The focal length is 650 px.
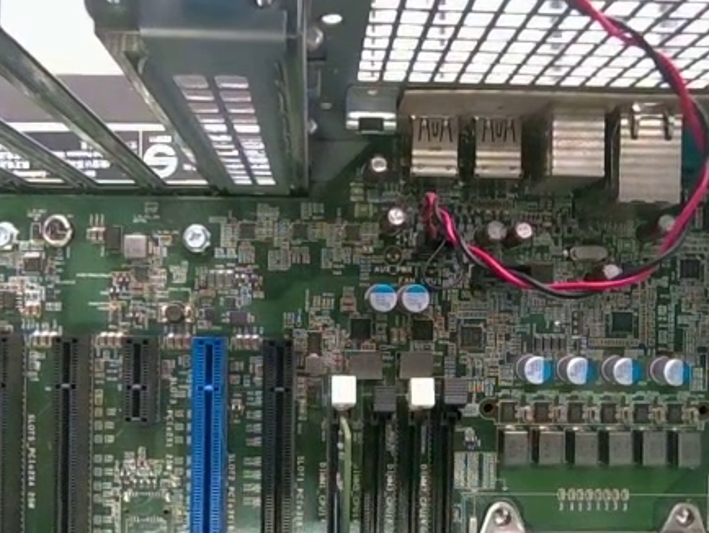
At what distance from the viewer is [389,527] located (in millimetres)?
189

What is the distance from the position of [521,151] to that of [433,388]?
0.073m

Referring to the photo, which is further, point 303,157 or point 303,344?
point 303,344

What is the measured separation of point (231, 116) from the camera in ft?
0.403

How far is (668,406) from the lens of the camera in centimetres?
19.9

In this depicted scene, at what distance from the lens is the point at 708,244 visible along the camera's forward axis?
206mm

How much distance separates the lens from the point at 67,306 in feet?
0.624

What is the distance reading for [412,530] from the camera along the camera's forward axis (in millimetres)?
190

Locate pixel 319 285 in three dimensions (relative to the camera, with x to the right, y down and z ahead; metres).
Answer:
(-0.011, 0.006, 0.196)

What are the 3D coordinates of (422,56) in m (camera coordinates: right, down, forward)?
(0.015, -0.046, 0.148)

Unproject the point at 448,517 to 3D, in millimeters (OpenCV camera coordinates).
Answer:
(28, 76, 191)

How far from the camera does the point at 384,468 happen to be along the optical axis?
0.626 ft

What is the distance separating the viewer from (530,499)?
0.194 metres

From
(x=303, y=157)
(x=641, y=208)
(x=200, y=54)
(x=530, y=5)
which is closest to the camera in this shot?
(x=200, y=54)

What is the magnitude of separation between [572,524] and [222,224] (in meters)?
0.141

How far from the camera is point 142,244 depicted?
0.630 ft

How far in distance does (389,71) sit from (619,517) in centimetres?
14.8

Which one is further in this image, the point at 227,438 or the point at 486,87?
the point at 227,438

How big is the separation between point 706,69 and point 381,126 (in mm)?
78

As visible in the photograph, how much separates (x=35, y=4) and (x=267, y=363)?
0.121 meters

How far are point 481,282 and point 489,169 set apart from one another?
35 millimetres

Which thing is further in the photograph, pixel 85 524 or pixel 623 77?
pixel 85 524

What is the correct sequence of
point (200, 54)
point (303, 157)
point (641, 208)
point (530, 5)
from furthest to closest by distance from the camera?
point (641, 208) > point (303, 157) > point (530, 5) > point (200, 54)
